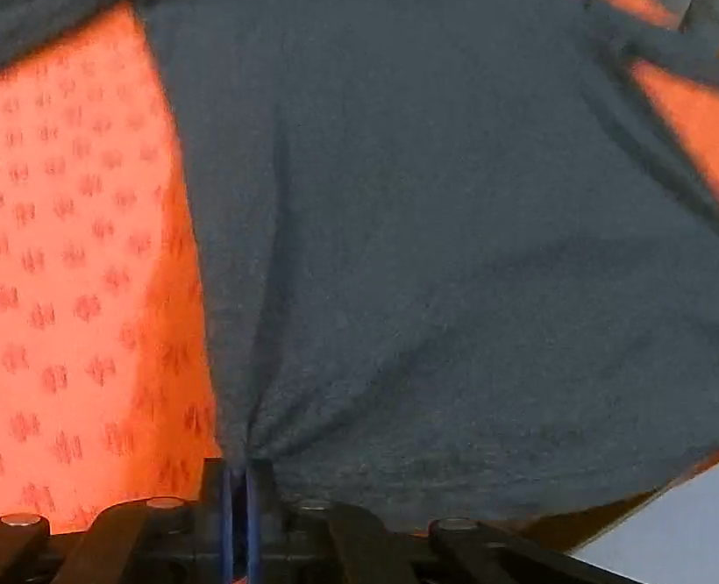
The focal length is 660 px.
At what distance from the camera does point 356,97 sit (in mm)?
374

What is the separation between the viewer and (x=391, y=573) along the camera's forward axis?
0.08 metres

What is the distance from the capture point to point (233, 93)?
346mm

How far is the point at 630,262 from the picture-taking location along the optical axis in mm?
333

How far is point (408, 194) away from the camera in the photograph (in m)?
0.33

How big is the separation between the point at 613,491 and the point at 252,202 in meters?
0.20

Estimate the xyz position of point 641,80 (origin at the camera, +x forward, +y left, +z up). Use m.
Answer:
(0.520, -0.254, 0.183)

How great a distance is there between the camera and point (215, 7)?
1.336ft

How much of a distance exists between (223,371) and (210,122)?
0.508ft

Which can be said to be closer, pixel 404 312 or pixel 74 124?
pixel 404 312

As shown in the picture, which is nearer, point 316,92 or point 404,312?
point 404,312

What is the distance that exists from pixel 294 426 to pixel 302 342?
0.04 meters

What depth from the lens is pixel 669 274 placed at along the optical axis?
332 millimetres

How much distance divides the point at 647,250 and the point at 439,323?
0.504ft

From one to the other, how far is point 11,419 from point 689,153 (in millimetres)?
459

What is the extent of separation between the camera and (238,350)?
231mm

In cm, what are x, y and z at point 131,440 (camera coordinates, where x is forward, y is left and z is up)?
(21.1, 7.7, -5.1)

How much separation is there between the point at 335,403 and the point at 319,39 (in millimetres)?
272

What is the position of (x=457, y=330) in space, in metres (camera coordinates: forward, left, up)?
(0.273, -0.041, -0.016)

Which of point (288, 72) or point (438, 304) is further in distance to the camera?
point (288, 72)

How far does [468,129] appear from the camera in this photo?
38.0 centimetres

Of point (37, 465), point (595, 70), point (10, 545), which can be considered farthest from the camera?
point (595, 70)

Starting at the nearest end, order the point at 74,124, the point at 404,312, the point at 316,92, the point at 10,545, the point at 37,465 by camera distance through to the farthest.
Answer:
the point at 10,545, the point at 37,465, the point at 404,312, the point at 74,124, the point at 316,92
